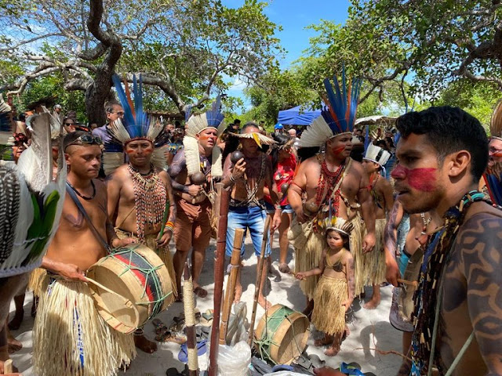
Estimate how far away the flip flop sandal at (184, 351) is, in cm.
321.5
